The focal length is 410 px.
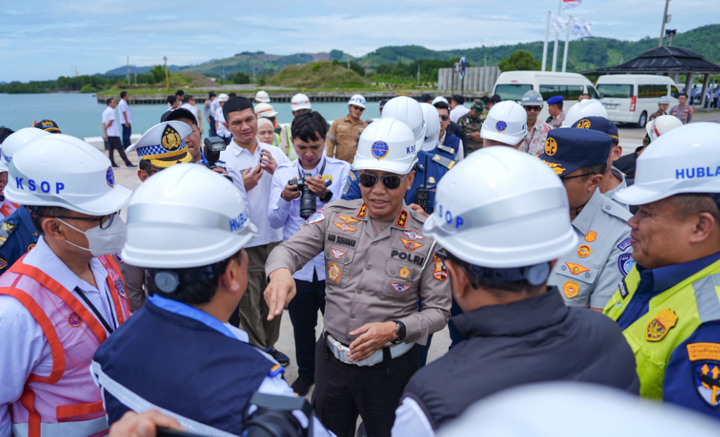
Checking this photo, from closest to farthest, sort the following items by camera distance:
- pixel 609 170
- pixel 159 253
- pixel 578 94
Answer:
1. pixel 159 253
2. pixel 609 170
3. pixel 578 94

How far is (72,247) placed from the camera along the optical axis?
1.80 metres

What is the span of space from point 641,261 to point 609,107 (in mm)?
21038

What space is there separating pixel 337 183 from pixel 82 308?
2.23 metres

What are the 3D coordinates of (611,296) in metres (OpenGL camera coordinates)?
(1.31, -0.40, -2.13)

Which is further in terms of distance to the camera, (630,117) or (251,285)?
(630,117)

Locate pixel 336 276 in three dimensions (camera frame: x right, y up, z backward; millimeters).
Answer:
(-133, -325, -2289)

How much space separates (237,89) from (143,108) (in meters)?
24.4

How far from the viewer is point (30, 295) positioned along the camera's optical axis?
1580 mm

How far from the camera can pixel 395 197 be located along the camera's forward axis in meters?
2.32

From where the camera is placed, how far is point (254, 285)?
3.71 m

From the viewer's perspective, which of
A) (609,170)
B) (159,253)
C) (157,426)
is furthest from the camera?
(609,170)

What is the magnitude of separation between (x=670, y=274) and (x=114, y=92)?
81.3 m

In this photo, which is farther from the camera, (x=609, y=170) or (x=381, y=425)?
(x=609, y=170)

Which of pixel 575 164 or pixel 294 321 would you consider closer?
pixel 575 164

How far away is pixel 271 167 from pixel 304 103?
4.71 meters

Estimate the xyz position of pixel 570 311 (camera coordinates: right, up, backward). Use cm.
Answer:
(63, -28, -122)

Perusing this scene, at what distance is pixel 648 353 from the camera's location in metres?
1.45

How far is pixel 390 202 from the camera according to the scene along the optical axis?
2303mm

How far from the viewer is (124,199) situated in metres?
1.89

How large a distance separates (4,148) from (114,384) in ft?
9.34

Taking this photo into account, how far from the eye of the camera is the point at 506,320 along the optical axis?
3.73 ft

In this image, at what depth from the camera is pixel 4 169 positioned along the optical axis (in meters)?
3.11
